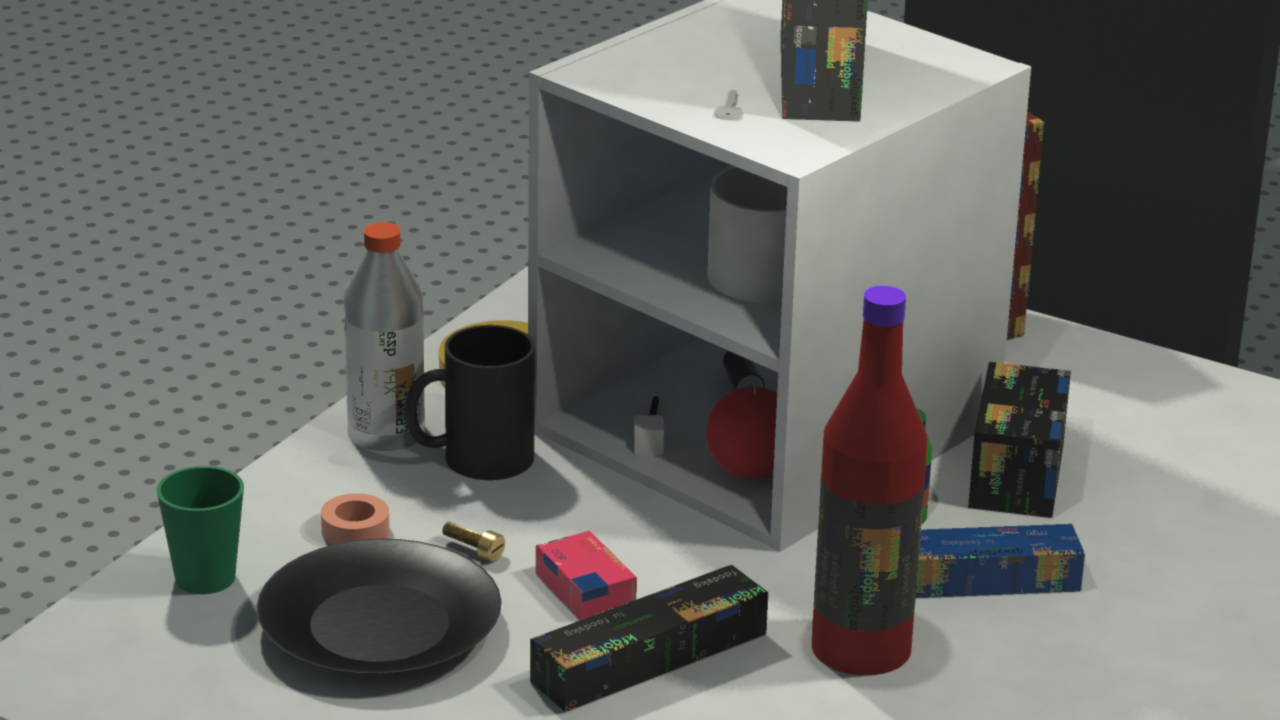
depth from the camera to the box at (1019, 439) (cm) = 249
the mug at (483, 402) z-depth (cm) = 251
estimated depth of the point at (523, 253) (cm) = 464
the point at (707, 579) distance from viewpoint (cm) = 235
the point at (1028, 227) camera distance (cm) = 273
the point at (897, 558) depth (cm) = 227
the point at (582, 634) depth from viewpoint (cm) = 228
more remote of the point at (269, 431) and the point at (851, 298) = point at (269, 431)
